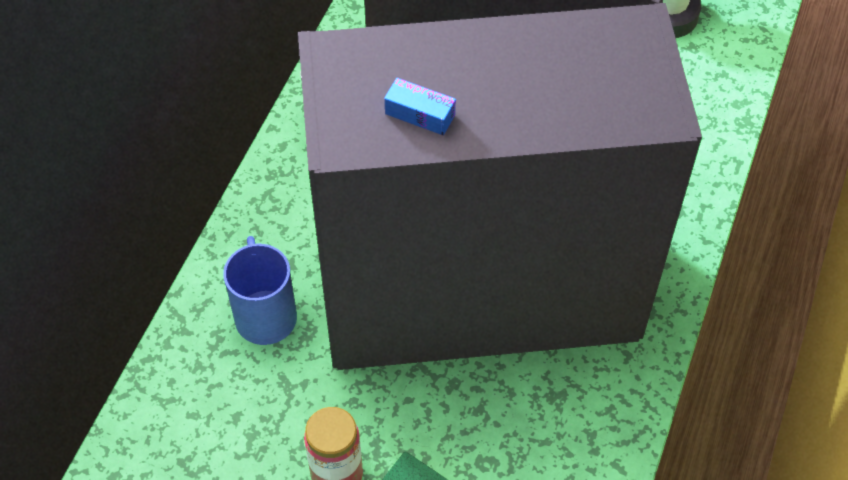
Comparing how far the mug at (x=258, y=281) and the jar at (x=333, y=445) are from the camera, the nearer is the jar.
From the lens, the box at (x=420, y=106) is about 4.3 feet away.
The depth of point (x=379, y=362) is 5.4 feet.
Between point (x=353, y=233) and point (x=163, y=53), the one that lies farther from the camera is point (x=163, y=53).
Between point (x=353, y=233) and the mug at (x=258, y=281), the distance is 1.1 feet.
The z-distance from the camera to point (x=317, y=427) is 4.9 feet.
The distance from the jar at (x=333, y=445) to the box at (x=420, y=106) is 1.3 feet.
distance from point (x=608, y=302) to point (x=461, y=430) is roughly 0.8 feet
